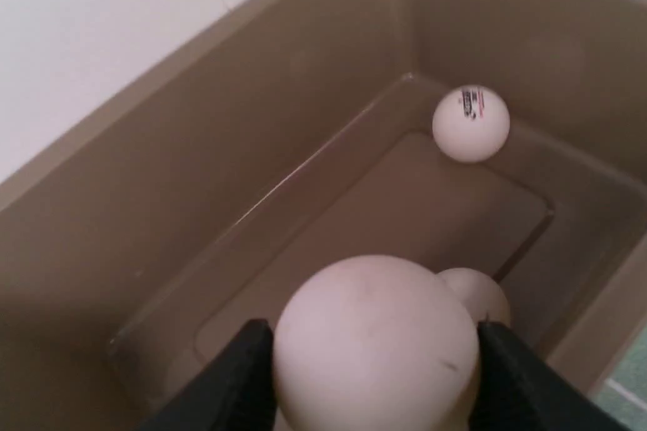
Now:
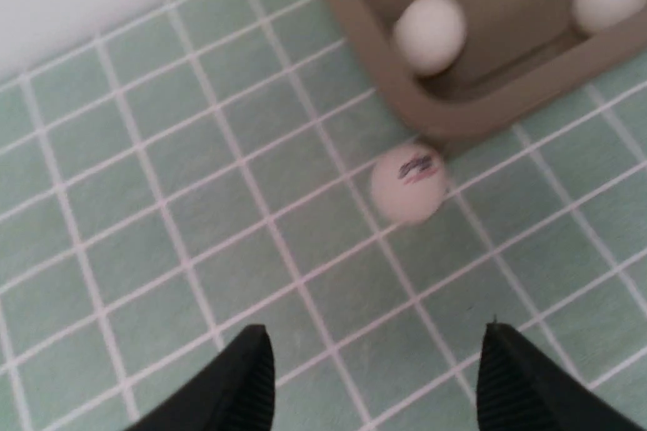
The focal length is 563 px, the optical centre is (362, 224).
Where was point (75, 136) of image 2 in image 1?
out of view
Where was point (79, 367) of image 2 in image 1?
out of view
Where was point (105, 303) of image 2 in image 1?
out of view
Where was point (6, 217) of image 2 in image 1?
out of view
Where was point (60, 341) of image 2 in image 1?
out of view
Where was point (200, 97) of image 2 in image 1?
out of view
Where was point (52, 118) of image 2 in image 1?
out of view
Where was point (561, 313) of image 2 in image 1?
out of view
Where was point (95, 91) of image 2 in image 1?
out of view
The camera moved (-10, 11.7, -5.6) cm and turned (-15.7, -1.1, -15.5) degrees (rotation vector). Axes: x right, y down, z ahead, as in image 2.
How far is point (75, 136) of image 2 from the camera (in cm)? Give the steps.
In image 1: out of view, so can't triangulate
Depth ≈ 33.7 cm
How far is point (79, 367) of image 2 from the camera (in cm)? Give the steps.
In image 1: out of view, so can't triangulate
Depth ≈ 28.6 cm
